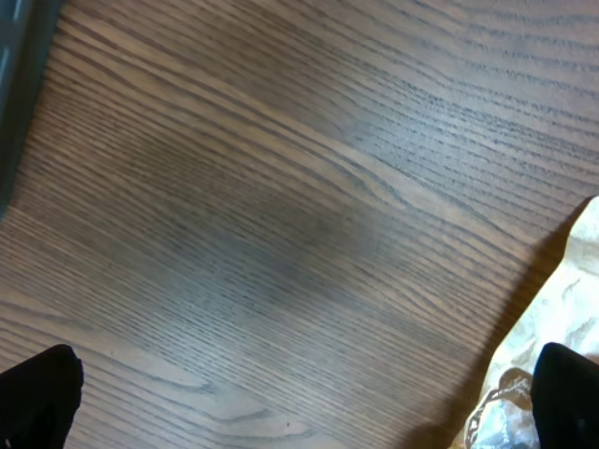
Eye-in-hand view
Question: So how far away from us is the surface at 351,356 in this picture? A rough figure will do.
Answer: about 23 centimetres

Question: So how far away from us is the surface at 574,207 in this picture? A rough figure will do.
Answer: about 21 centimetres

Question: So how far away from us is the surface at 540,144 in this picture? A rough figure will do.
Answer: about 20 centimetres

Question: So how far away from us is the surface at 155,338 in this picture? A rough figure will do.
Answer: about 24 centimetres

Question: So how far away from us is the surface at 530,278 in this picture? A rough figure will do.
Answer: about 22 centimetres

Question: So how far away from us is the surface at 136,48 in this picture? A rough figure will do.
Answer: about 20 centimetres

